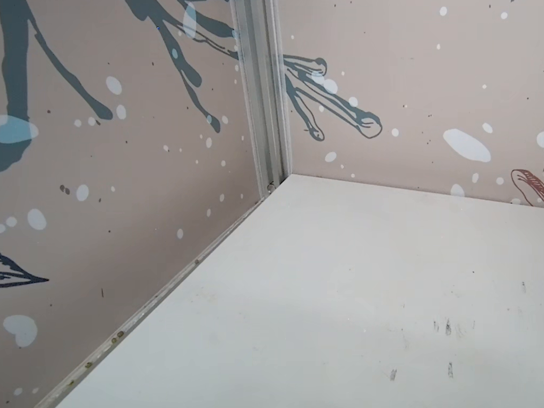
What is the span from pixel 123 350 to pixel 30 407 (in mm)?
90

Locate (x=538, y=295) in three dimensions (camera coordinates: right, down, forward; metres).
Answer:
(0.225, 0.072, 0.262)

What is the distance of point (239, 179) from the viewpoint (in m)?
0.522

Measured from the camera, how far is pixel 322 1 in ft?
1.482

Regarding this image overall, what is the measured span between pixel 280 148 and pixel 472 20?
290 millimetres

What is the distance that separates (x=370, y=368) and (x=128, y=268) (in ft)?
0.824

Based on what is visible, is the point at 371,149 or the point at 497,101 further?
the point at 371,149

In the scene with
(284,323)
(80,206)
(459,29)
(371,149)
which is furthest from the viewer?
(371,149)

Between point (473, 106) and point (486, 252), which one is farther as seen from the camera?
point (473, 106)

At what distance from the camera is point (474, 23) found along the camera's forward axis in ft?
1.247

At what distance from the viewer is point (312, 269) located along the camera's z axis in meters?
0.337

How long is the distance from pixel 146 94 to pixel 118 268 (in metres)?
0.154

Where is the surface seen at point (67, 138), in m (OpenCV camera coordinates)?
(-0.150, -0.045, 0.326)

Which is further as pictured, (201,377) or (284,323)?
(284,323)

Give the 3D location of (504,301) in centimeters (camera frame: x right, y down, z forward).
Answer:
(19.4, 7.5, 26.5)

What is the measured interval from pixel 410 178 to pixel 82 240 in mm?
377

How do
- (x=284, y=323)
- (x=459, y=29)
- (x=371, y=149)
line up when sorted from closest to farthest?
(x=284, y=323)
(x=459, y=29)
(x=371, y=149)

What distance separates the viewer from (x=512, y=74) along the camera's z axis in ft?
1.238

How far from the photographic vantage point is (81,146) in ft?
1.099

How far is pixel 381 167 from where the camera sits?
1.629ft

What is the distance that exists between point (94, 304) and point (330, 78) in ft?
1.168

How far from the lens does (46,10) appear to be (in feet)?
1.005

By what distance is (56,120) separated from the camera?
12.53 inches
